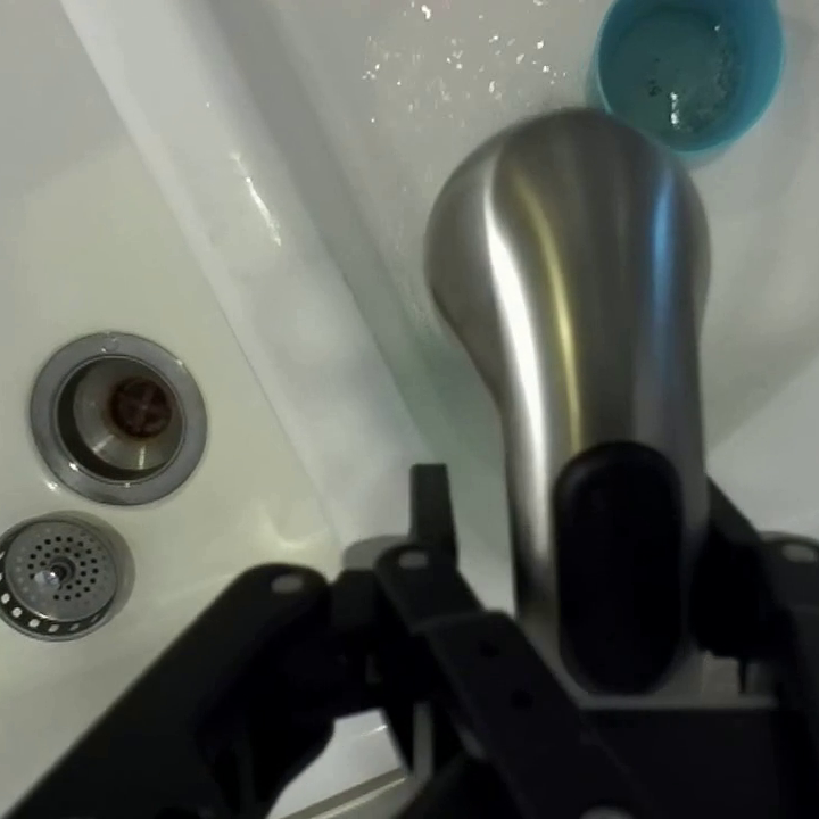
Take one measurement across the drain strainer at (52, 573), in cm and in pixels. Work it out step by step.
Physical size ≈ 7.8 cm
Endpoints: (52, 516), (52, 639)
Size in pixels = 639 - 516 = 123 px
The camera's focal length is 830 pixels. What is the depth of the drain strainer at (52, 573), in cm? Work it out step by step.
Depth = focal length * physical size / size in pixels = 830 * 7.8 / 123 = 52.6 cm
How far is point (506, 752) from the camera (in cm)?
7.9
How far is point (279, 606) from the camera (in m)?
0.112
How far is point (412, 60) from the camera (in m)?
0.487
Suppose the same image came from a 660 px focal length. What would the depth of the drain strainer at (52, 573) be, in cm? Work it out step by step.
Depth = focal length * physical size / size in pixels = 660 * 7.8 / 123 = 41.9 cm
